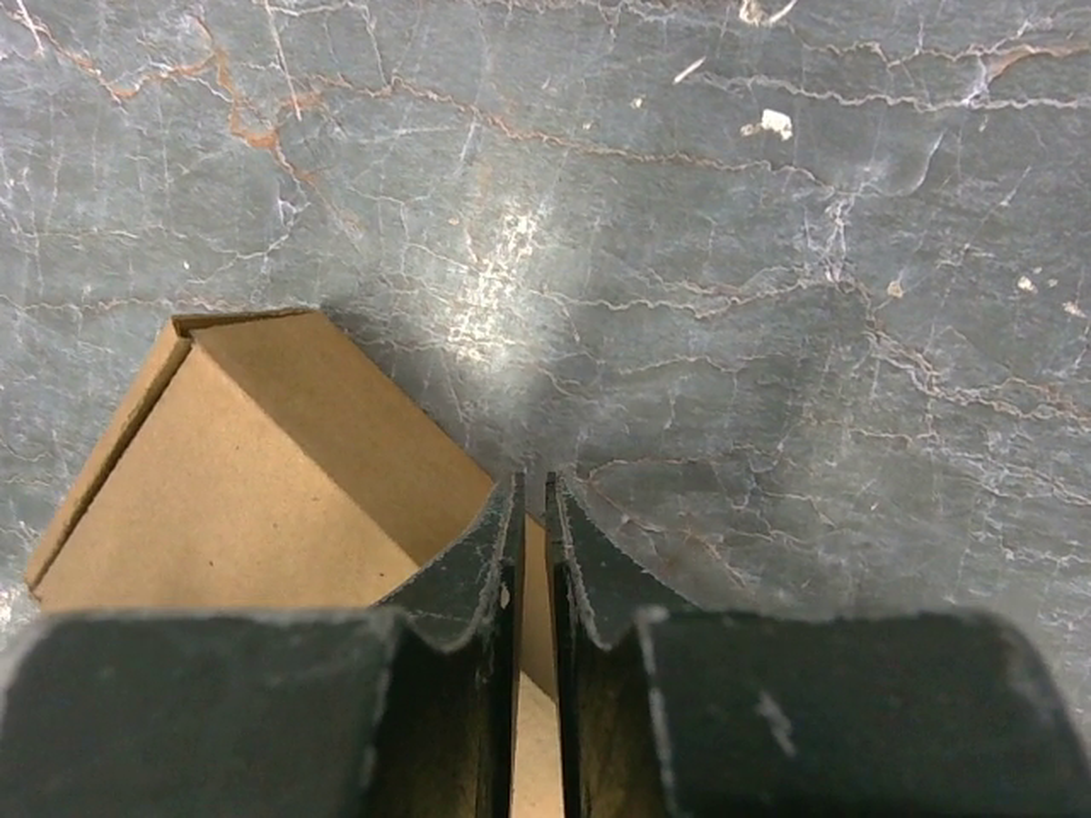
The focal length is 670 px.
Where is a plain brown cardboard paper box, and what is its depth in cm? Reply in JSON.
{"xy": [263, 472], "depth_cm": 13.3}
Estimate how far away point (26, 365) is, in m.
0.222
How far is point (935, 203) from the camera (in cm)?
14.4
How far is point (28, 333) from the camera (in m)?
0.219
